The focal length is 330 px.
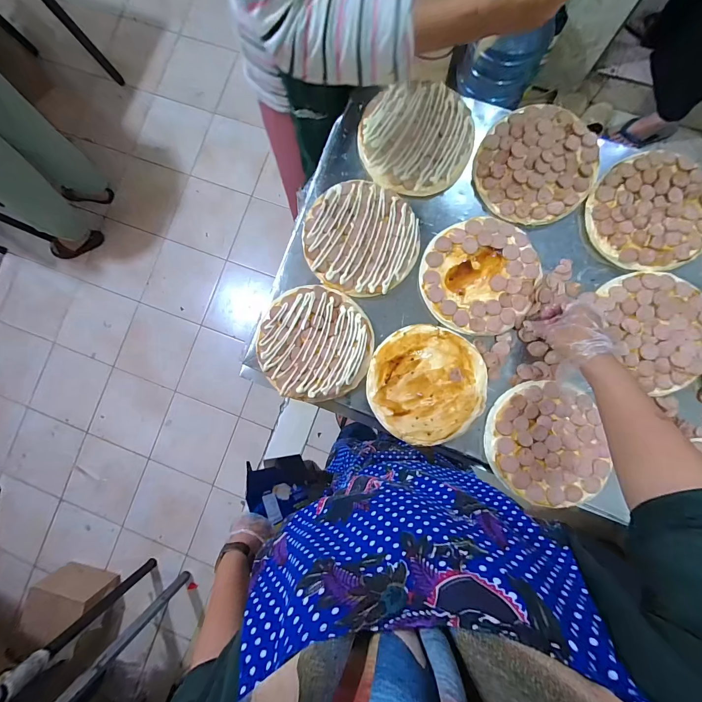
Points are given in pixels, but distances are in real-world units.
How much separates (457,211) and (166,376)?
1.395m

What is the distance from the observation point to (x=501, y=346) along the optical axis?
57.3 centimetres

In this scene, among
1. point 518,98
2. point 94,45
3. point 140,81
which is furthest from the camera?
point 140,81

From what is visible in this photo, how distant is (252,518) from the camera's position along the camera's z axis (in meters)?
0.613

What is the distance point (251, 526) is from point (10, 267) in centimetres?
200.6

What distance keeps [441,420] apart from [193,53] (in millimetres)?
2187

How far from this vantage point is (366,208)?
58.2cm

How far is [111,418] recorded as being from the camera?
1.509m

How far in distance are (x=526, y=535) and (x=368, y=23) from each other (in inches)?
21.40

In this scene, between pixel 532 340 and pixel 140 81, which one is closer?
pixel 532 340

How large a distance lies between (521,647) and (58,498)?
6.728ft

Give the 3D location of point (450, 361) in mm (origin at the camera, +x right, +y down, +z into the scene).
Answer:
(170, 18, 569)

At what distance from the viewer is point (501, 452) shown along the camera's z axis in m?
0.544

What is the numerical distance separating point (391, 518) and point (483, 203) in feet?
1.834

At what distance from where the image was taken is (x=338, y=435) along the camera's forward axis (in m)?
1.345

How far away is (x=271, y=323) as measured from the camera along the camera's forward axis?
1.893 feet

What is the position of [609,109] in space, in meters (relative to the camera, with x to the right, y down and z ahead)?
(1.075, -1.003, 1.392)

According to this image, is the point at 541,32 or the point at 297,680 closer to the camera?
the point at 297,680

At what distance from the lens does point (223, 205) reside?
1.534 m

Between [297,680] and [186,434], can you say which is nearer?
[297,680]

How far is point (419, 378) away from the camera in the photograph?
0.566 meters

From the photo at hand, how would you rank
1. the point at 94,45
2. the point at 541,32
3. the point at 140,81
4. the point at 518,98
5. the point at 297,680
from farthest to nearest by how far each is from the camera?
the point at 140,81
the point at 94,45
the point at 518,98
the point at 541,32
the point at 297,680

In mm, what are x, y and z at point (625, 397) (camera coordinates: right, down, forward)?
(335, 57, 407)
